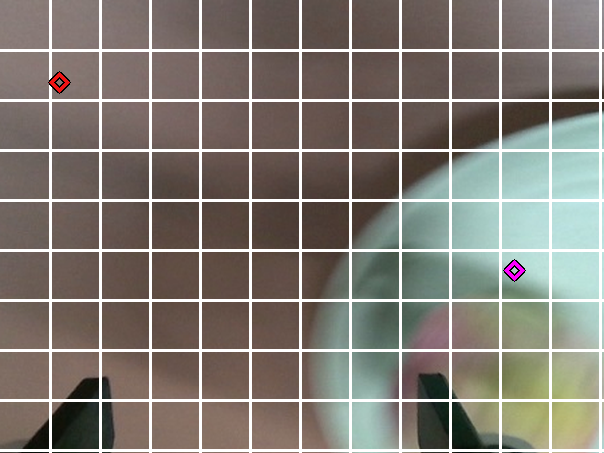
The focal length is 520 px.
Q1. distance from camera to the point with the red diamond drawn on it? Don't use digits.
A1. Two hundred twenty-nine millimetres

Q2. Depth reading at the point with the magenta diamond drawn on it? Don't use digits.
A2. Two hundred one millimetres

